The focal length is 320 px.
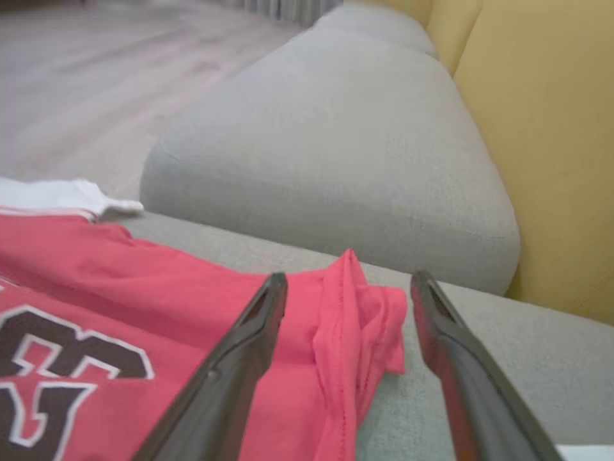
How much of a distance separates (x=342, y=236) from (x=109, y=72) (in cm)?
153.8

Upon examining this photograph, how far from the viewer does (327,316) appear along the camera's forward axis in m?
0.18

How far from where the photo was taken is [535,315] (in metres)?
0.27

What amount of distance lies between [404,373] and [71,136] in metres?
1.23

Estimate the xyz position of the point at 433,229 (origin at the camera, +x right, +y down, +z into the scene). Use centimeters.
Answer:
(16.5, -0.2, 39.8)

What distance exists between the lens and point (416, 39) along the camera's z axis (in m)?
1.42

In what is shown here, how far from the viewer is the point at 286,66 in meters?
0.69

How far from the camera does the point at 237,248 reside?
0.912 feet

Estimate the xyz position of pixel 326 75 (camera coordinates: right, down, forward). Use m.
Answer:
(0.042, -0.318, 0.671)

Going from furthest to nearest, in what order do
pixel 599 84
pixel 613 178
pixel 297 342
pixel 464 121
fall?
pixel 464 121 > pixel 599 84 > pixel 613 178 > pixel 297 342

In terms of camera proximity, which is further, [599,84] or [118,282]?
[599,84]

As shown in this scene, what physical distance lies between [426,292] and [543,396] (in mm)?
183

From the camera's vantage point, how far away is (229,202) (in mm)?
422

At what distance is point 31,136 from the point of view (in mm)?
1018

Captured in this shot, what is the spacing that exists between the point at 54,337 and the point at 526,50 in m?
0.90

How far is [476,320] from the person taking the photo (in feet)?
0.79

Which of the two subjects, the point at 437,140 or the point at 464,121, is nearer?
the point at 437,140

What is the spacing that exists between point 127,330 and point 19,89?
1.53 m

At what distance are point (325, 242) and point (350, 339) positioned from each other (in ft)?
0.85

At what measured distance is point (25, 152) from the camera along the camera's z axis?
956mm

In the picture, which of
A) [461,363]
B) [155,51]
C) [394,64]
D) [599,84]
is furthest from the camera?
[155,51]

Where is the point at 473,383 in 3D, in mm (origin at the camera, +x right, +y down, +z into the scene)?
(35, 32, 61)
